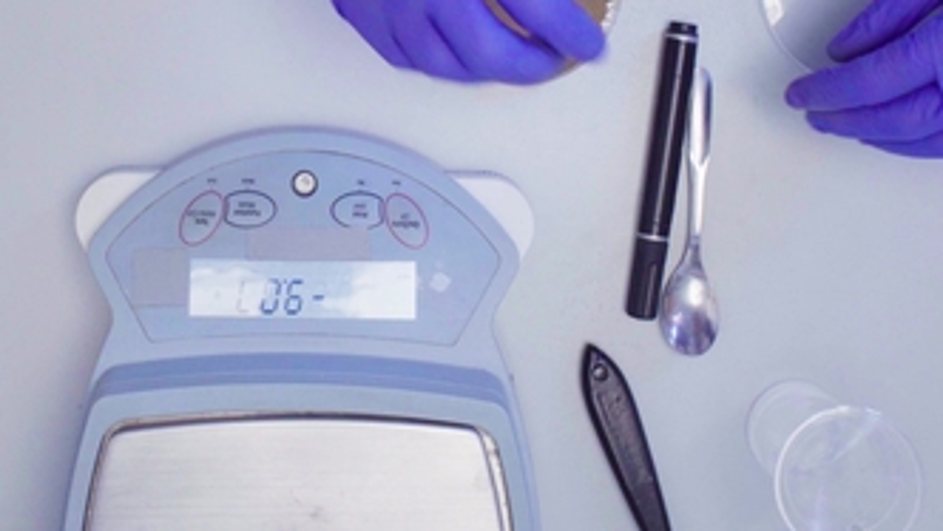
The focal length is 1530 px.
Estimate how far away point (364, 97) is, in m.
0.70
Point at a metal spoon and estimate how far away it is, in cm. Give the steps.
Location: (688, 274)
Edges: (685, 353), (702, 69)
Apparent size = √((702 - 685)² + (353 - 69)²) = 285 px
Physical size ≈ 13.0 cm
Distance = focal length × physical size / apparent size = 1530 × 13.0 / 285 = 69.8 cm
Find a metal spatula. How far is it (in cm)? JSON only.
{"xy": [654, 529], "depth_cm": 71.0}
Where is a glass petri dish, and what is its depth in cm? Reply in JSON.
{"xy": [847, 484], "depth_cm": 70.8}
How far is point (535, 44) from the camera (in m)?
0.67
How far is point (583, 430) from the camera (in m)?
0.72
